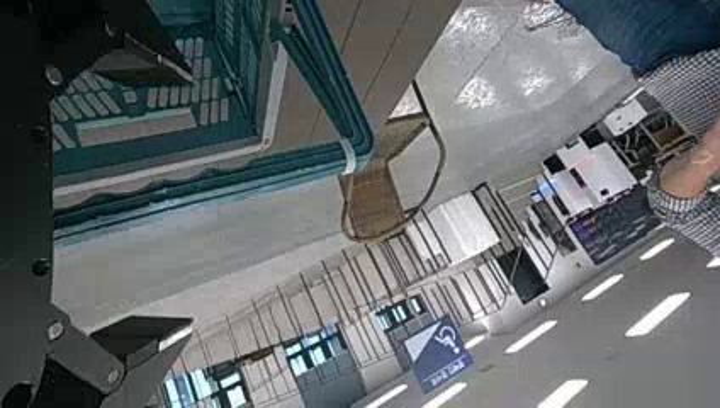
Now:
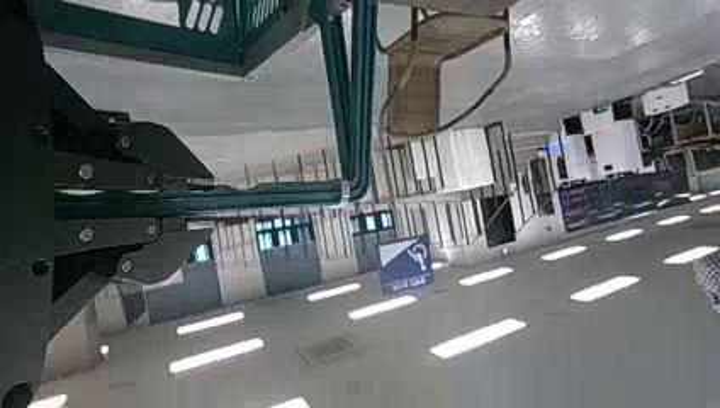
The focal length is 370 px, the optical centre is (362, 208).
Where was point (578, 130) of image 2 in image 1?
[561, 166]
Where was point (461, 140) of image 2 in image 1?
[452, 210]
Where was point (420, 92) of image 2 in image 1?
[377, 193]
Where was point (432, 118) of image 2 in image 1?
[395, 212]
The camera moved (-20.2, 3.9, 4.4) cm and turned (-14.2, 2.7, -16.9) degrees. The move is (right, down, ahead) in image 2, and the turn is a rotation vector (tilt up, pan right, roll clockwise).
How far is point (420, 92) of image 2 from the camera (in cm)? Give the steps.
Match in image 1: (377, 193)
Lens distortion: small
With the camera's turn undone = (377, 193) rotated by (14.2, -2.7, 16.9) degrees = (378, 102)
Parallax in x = 378 - 420 = -42 px
Pixels from centre = 378 - 362 = 16 px
Depth = (focal length * move right - pixels from centre * move ahead) / parallax = (370 * (-20.2) - 16 * 4.4) / (-42) = (-7474 - 70.4) / (-42) = -7544.4 / (-42) = 179.6 cm
